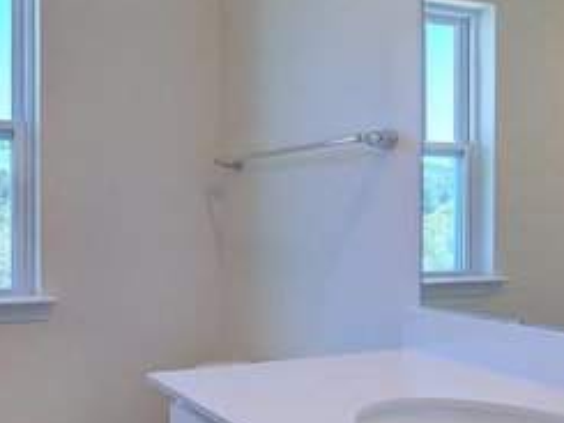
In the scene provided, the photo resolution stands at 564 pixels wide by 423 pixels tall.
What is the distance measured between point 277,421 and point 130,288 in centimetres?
117

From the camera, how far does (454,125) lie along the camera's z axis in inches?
57.1

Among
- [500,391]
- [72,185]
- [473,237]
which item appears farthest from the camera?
[72,185]

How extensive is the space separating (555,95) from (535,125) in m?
0.06

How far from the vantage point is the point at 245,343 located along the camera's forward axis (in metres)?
2.06

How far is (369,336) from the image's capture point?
160cm

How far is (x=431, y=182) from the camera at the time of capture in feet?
4.79

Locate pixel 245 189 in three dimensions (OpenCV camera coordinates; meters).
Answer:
(-0.13, -0.07, 2.07)

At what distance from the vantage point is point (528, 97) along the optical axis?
1350 mm

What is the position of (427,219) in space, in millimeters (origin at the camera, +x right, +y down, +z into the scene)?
(283, 19, 1471)

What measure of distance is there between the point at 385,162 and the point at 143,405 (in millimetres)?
1091

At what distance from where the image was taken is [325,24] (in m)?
1.74

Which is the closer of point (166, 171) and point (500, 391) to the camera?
point (500, 391)

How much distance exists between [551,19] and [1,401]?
1.63 metres

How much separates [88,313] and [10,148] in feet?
1.86

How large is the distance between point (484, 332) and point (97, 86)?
1271 millimetres

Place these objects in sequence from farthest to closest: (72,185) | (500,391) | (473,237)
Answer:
(72,185) > (473,237) > (500,391)

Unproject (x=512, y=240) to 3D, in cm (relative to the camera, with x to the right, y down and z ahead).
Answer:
(41, 6, 136)

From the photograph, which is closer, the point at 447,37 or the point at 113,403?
the point at 447,37

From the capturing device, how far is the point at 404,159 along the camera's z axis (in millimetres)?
1514

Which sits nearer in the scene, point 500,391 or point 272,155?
point 500,391

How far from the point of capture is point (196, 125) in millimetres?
2148

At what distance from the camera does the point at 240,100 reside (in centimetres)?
209
